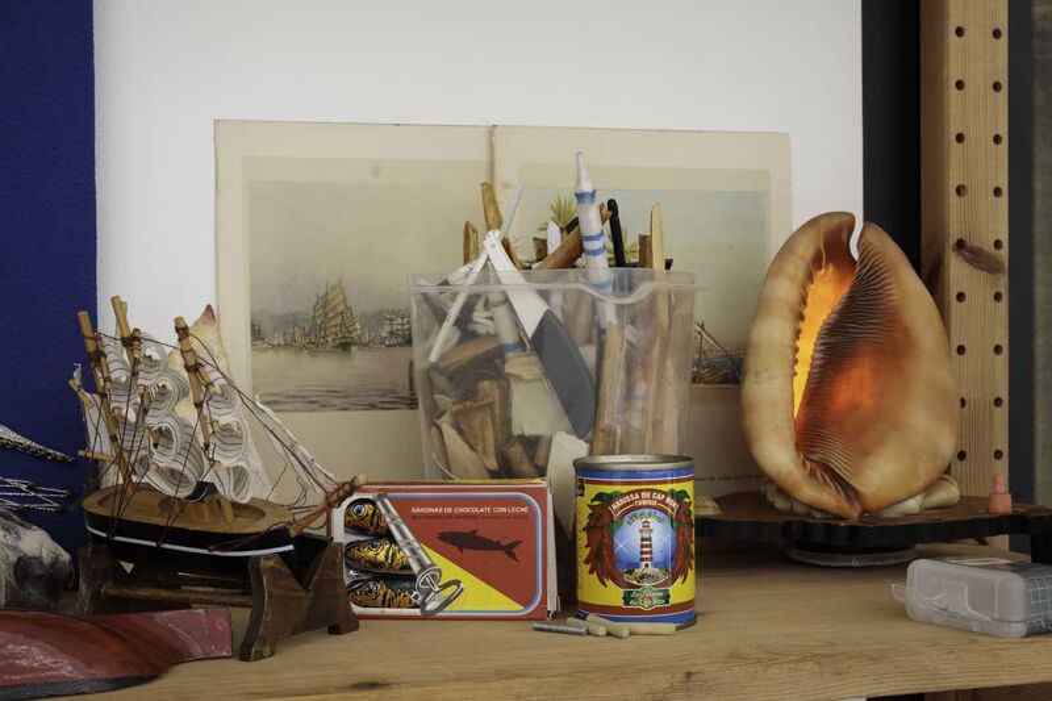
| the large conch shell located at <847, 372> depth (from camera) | 122.8 centimetres |
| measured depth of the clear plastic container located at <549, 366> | 110.7 centimetres |
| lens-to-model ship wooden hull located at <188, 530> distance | 101.1 centimetres |
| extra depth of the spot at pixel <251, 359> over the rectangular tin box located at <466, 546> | 18.0 centimetres |
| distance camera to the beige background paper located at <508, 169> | 128.5 centimetres |
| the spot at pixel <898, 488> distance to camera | 118.3 centimetres |
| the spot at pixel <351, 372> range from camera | 125.9 centimetres |
